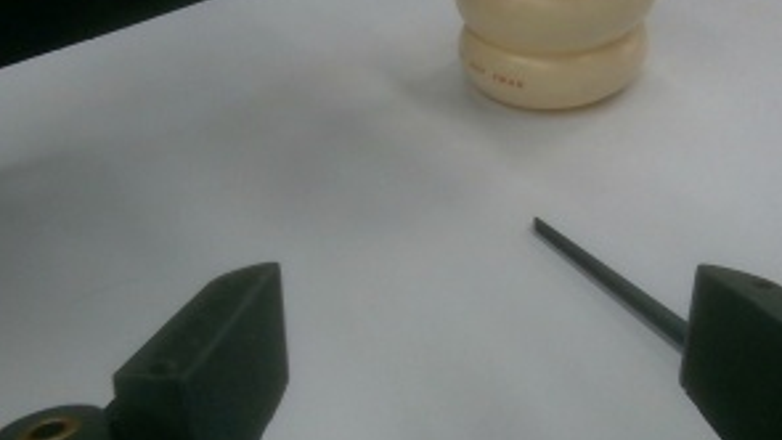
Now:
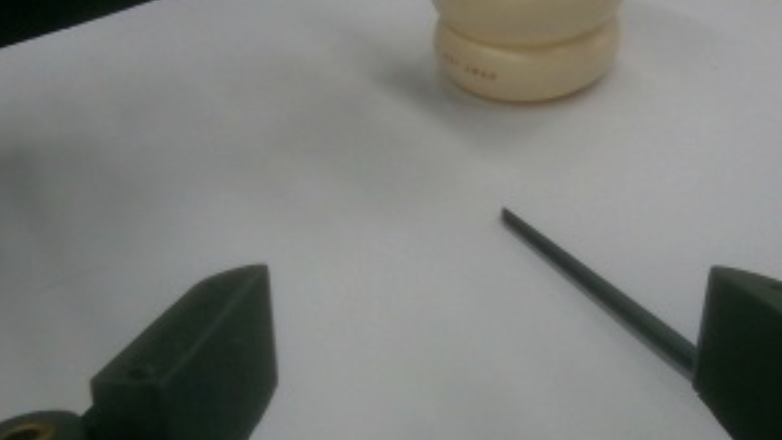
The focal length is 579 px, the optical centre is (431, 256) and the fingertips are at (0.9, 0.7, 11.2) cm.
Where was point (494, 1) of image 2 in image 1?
[521, 8]
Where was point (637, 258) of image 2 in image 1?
[665, 264]
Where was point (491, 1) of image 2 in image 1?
[518, 8]
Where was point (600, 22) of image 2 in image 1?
[628, 29]
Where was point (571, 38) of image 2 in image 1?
[598, 45]
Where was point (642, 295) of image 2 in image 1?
[668, 298]
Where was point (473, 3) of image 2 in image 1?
[499, 11]
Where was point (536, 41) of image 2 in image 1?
[563, 48]
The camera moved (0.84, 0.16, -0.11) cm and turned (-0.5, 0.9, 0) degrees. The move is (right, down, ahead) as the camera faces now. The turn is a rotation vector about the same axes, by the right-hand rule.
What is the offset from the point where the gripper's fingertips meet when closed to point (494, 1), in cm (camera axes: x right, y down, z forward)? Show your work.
In image 1: (521, 8)
Lens distortion: small
Corrected for the turn = (521, 8) rotated by (0.5, -0.9, 0) degrees = (512, 3)
Shift in x = 512 - 494 = 18 px
Pixels from centre = 512 - 431 = 81 px
Depth = (focal length * move right - pixels from centre * move ahead) / shift = (579 * 0.84 - 81 * (-0.11)) / 18 = (486.36 - (-8.91)) / 18 = 495.27 / 18 = 27.5 cm
Right of the camera = (x - centre x) * depth / focal length = (494 - 431) * 27.5 / 579 = 3.0 cm
Down from the camera = (y - centre y) * depth / focal length = (1 - 256) * 27.5 / 579 = -12.1 cm
From the fingertips = (right, down, depth) - fingertips = (3.0, -12.1, 27.5) - (0.9, 0.7, 11.2) = (2.1, -12.8, 16.3) cm
Between the fingers? no
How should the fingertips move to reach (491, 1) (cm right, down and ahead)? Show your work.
In image 1: (518, 8)
Lens distortion: small
Corrected for the turn = (518, 8) rotated by (0.5, -0.9, 0) degrees = (509, 3)
Shift in x = 509 - 491 = 18 px
Pixels from centre = 509 - 431 = 78 px
Depth = (focal length * move right - pixels from centre * move ahead) / shift = (579 * 0.84 - 78 * (-0.11)) / 18 = (486.36 - (-8.58)) / 18 = 494.94 / 18 = 27.5 cm
Right of the camera = (x - centre x) * depth / focal length = (491 - 431) * 27.5 / 579 = 2.8 cm
Down from the camera = (y - centre y) * depth / focal length = (1 - 256) * 27.5 / 579 = -12.1 cm
From the fingertips = (right, down, depth) - fingertips = (2.8, -12.1, 27.5) - (0.9, 0.7, 11.2) = (1.9, -12.8, 16.3) cm
Between the fingers? no
